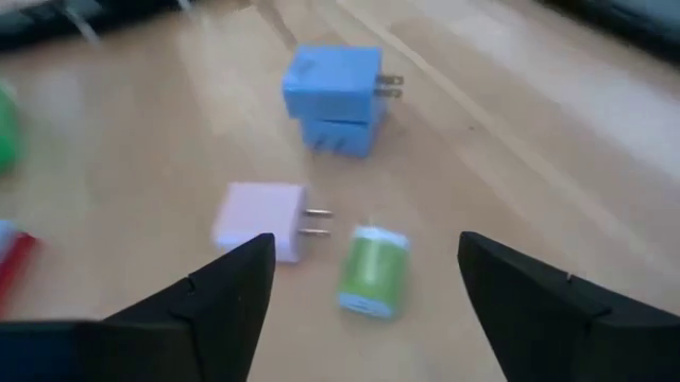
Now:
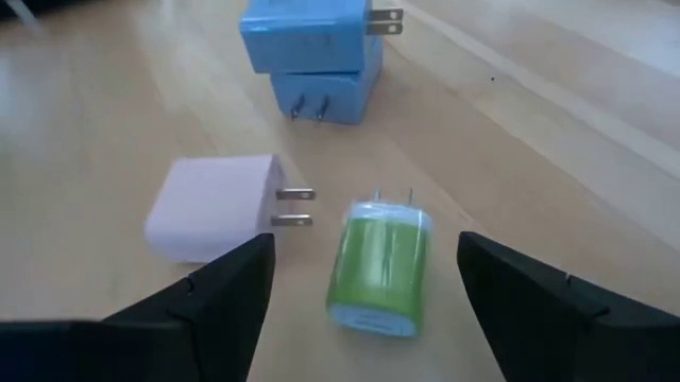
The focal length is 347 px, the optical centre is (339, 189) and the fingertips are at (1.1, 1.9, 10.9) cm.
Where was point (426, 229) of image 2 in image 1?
[404, 248]
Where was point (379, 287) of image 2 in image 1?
[370, 284]
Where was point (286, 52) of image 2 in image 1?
[314, 106]
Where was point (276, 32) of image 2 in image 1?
[308, 93]
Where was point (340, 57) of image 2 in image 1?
[353, 113]
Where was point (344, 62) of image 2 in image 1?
[357, 115]
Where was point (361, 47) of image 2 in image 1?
[370, 106]
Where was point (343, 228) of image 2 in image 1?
[349, 242]
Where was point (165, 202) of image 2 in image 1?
[227, 216]
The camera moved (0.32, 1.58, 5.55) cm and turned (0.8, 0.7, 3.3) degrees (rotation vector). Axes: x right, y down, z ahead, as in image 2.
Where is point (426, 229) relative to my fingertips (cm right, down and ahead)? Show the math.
Match in image 1: (404, 248)
Lens distortion: small
With the camera's turn undone = (404, 248) rotated by (-0.8, -0.7, -3.3) degrees = (403, 249)
Parallax in x = 403 − 426 = -23 px
Pixels from centre = 403 − 339 = 64 px
Depth = (focal length × move right − pixels from centre × move ahead) / parallax = (347 × 0.32 − 64 × 5.55) / (-23) = (111.04 − 355.2) / (-23) = -244.16 / (-23) = 10.6 cm
Right of the camera = (x − centre x) × depth / focal length = (426 − 339) × 10.6 / 347 = 2.7 cm
Down from the camera = (y − centre y) × depth / focal length = (229 − 189) × 10.6 / 347 = 1.2 cm
From the fingertips = (right, down, depth) − fingertips = (2.7, 1.2, 10.6) − (1.1, 1.9, 10.9) = (1.6, -0.7, -0.3) cm
Between the fingers? yes
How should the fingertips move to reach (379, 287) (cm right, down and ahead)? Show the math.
Match in image 1: (370, 284)
Lens distortion: small
With the camera's turn undone = (370, 284) rotated by (-0.8, -0.7, -3.3) degrees = (371, 287)
Parallax in x = 371 − 379 = -8 px, too small to triangulate
Estimated depth ≈ 9.9 cm
Right of the camera = (x − centre x) × depth / focal length = (379 − 339) × 9.9 / 347 = 1.1 cm
Down from the camera = (y − centre y) × depth / focal length = (287 − 189) × 9.9 / 347 = 2.8 cm
From the fingertips = (right, down, depth) − fingertips = (1.1, 2.8, 9.9) − (1.1, 1.9, 10.9) = (0.0, 0.9, -1.0) cm
Between the fingers? yes
